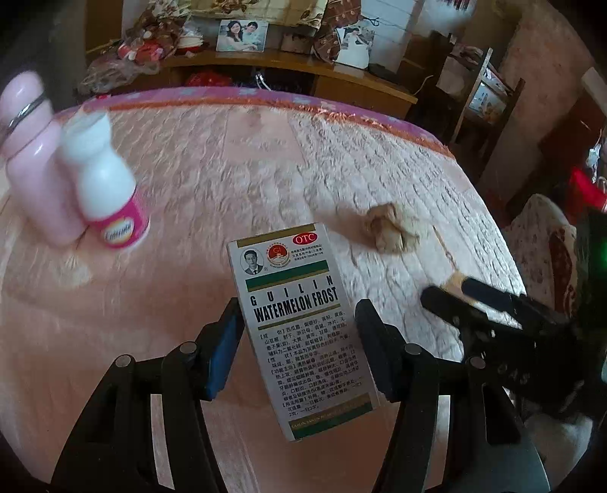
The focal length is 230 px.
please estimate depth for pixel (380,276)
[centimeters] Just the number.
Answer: 19.2
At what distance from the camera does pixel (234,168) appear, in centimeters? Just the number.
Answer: 23.3
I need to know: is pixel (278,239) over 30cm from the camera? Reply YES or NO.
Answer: NO.
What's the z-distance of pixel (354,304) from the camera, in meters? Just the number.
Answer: 0.171
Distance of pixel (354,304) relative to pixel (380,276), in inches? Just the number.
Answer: 1.5
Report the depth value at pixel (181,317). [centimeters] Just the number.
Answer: 13.9
